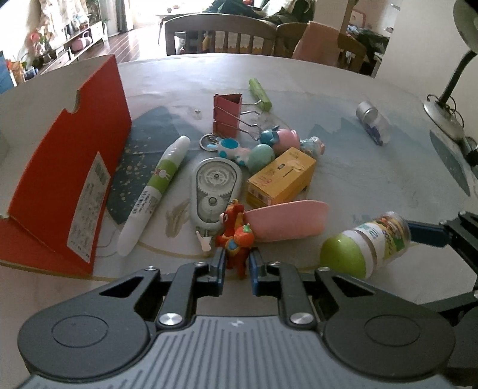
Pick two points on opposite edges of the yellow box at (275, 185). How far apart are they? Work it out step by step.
Real size ≈ 8.0 cm
Endpoints: (249, 205), (313, 158)
Size in the image = √((313 - 249)² + (205 - 158)²) = 79 px
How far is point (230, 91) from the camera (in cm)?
34.0
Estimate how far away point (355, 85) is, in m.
0.424
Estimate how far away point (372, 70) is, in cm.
242.6
